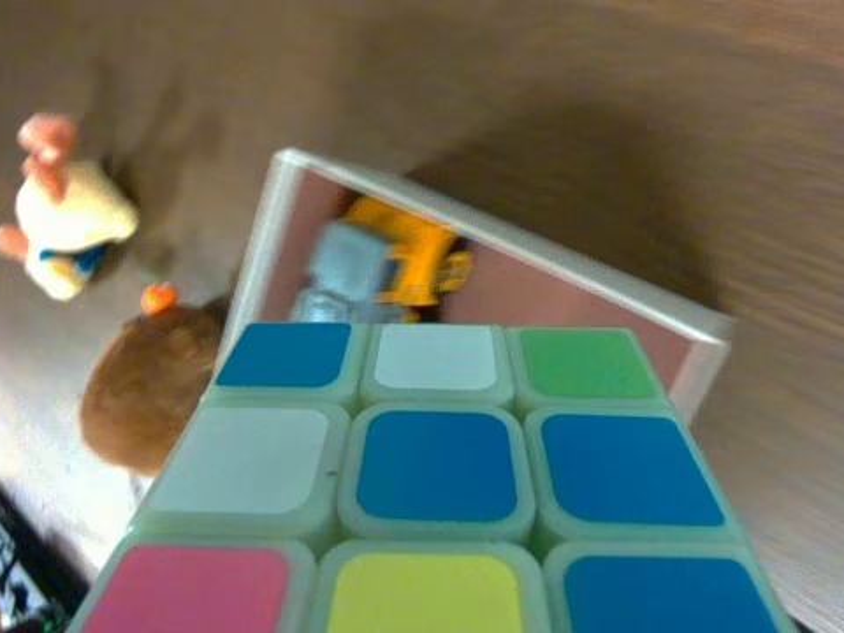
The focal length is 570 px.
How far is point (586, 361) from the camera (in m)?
0.085
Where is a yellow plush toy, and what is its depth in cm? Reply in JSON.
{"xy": [76, 213], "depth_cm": 42.1}
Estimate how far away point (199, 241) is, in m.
0.423
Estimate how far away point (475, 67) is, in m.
0.304
